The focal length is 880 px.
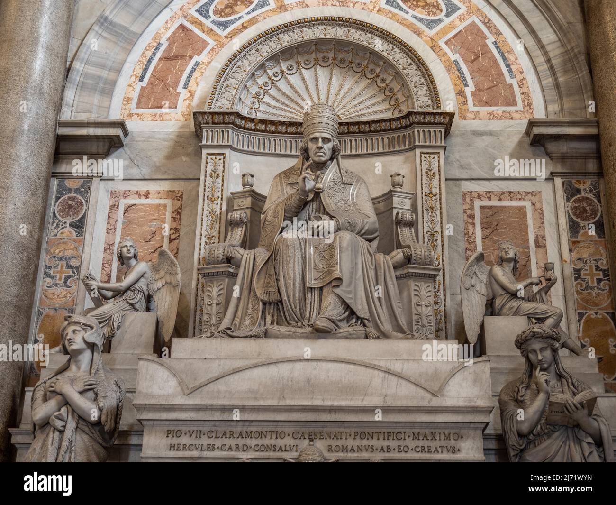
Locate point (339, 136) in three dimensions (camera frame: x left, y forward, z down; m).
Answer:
(-0.41, 11.27, -1.48)

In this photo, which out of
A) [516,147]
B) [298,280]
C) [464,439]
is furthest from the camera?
[516,147]

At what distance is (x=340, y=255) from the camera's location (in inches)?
341

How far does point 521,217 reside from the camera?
1071cm

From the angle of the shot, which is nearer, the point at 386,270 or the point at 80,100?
the point at 386,270

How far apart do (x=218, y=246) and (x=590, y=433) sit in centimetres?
440

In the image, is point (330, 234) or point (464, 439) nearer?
point (464, 439)

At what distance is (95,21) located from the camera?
459 inches

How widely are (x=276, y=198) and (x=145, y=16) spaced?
3.68 metres

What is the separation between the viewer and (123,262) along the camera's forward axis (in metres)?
9.56

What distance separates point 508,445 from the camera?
7.27 metres

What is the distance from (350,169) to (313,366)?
4172 mm

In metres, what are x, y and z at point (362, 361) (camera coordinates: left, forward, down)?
(-0.47, 7.51, 0.93)

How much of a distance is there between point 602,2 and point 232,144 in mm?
4904

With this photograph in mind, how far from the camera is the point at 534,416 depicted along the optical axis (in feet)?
23.5

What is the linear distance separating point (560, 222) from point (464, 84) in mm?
2219

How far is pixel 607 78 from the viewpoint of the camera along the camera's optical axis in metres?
10.6

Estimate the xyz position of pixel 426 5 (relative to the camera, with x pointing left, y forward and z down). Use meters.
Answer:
(-1.59, 11.84, -3.31)

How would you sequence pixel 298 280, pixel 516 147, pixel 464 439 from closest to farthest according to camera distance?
pixel 464 439
pixel 298 280
pixel 516 147

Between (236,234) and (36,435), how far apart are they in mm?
3464

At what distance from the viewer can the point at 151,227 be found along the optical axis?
10.8 m

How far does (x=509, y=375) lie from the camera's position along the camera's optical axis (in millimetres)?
8297

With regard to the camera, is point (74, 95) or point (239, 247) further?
point (74, 95)
